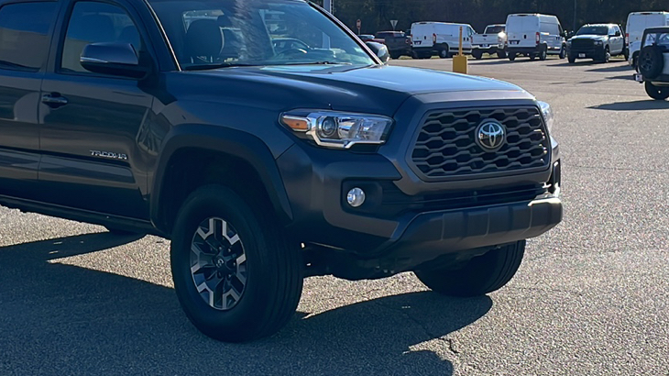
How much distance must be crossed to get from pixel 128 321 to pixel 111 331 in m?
0.24

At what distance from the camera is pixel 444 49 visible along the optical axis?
70.8 meters

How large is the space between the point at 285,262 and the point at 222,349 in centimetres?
58

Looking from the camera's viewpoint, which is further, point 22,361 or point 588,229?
point 588,229

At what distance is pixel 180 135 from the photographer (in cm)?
618

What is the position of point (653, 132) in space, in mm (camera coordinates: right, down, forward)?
(5037, -879, 19079)

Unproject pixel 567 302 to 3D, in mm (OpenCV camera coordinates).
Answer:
(1381, 675, 7188)

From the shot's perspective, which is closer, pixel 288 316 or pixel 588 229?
pixel 288 316

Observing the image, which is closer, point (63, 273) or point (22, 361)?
point (22, 361)

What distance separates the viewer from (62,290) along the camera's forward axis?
751cm

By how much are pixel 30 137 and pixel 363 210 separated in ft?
8.59

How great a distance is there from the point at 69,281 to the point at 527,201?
125 inches

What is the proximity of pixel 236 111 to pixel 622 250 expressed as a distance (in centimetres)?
394

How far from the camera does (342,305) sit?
282 inches

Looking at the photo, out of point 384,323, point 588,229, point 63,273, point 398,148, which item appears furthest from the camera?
point 588,229

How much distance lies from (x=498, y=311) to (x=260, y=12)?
2249mm

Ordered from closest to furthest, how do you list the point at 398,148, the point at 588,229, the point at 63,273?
1. the point at 398,148
2. the point at 63,273
3. the point at 588,229

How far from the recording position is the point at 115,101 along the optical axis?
671 centimetres

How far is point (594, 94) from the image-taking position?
3137 centimetres

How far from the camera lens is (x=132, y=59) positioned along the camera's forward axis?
6.33 m

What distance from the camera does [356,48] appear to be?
7439mm

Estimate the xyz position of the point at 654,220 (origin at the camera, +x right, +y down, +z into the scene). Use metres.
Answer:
(2.70, 0.27, 10.21)

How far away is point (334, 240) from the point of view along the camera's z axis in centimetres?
576
